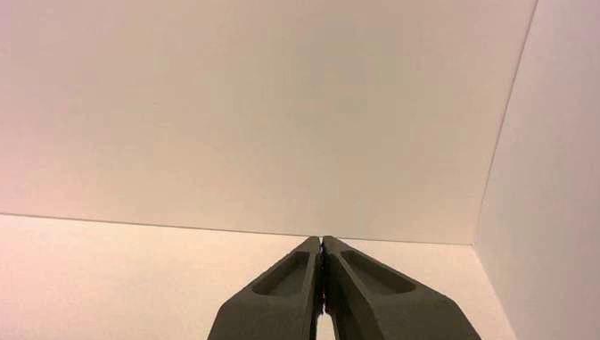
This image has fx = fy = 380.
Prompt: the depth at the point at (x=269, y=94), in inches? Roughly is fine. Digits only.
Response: 23

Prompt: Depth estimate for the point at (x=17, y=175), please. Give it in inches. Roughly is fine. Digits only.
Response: 26

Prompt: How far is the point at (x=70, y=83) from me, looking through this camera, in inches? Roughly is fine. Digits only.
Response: 23

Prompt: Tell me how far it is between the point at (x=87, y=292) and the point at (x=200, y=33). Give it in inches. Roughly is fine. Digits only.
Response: 16

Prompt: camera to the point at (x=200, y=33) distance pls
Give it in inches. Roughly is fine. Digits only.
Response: 22

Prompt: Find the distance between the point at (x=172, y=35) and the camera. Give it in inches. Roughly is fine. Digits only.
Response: 22

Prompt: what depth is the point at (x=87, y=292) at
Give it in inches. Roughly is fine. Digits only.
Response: 22

